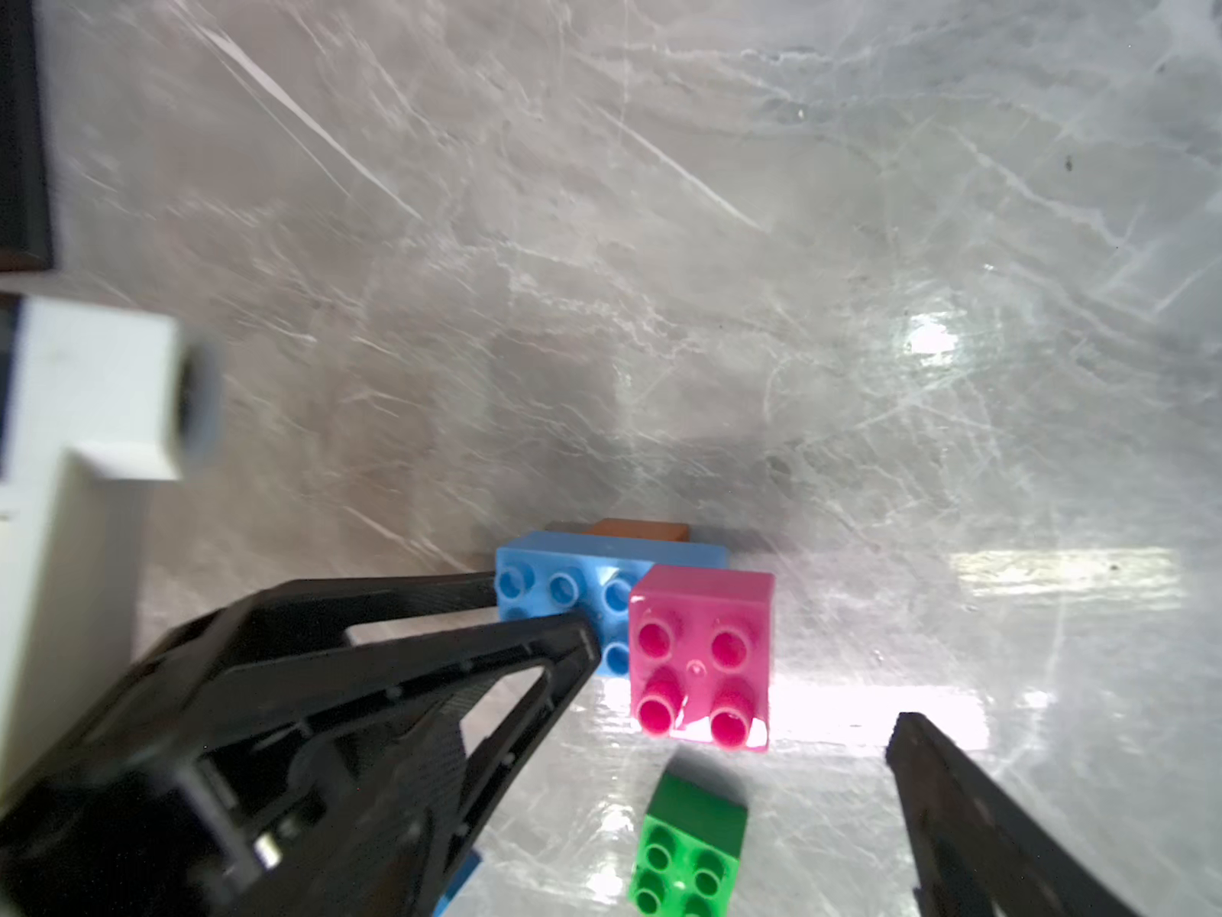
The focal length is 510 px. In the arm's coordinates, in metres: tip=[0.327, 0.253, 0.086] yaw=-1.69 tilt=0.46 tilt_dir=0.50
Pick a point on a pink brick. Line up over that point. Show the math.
Pink brick: at (699, 613)
Going straight down, the gripper lands at: (701, 691)
Gap right in the image ≈ -0.001 m
Gap up in the image ≈ 0.016 m
Image right, in the arm's axes = (cos(yaw), sin(yaw)) = (cos(-1.69), sin(-1.69)) = (-0.119, -0.993)
Image up, in the arm's axes = (-sin(yaw), cos(yaw)) = (0.993, -0.119)
Move = gap right * image right + gap up * image up = -0.001 * (-0.119, -0.993) + 0.016 * (0.993, -0.119) = (0.016, -0.001) m
Goal = tip + move = (0.327, 0.253) + (0.016, -0.001) = (0.343, 0.252) m
Length of the move = sqrt(0.016^2 + (-0.001)^2) = 0.016 m
Already lined up (within 0.02 m)? 0.016 < 0.02, so yes
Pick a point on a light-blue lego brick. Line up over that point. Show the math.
Light-blue lego brick: at (562, 571)
Going straight down, the gripper lands at: (701, 691)
Gap right in the image ≈ -0.043 m
Gap up in the image ≈ 0.016 m
Image right, in the arm's axes = (cos(yaw), sin(yaw)) = (cos(-1.69), sin(-1.69)) = (-0.119, -0.993)
Image up, in the arm's axes = (-sin(yaw), cos(yaw)) = (0.993, -0.119)
Move = gap right * image right + gap up * image up = -0.043 * (-0.119, -0.993) + 0.016 * (0.993, -0.119) = (0.021, 0.041) m
Goal = tip + move = (0.327, 0.253) + (0.021, 0.041) = (0.348, 0.294) m
Length of the move = sqrt(0.021^2 + 0.041^2) = 0.046 m
Already lined up (within 0.02 m)? 0.046 >= 0.02, so no
